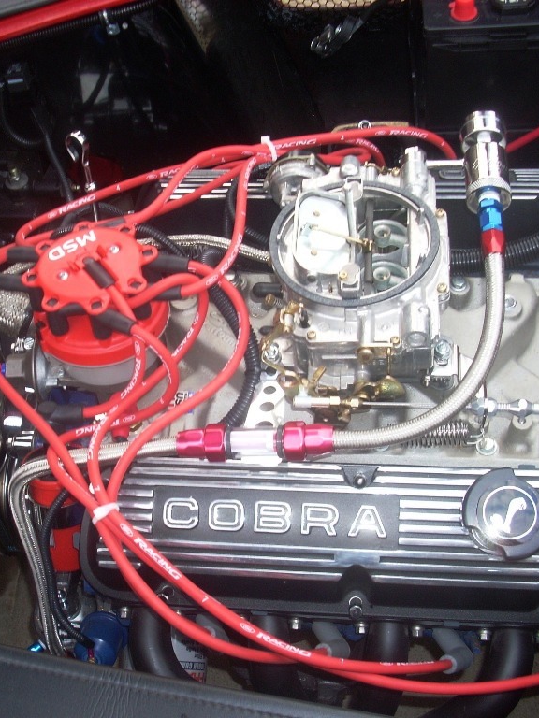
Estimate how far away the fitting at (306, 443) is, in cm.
84.2
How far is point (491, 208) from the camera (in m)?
0.883
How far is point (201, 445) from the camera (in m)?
0.849
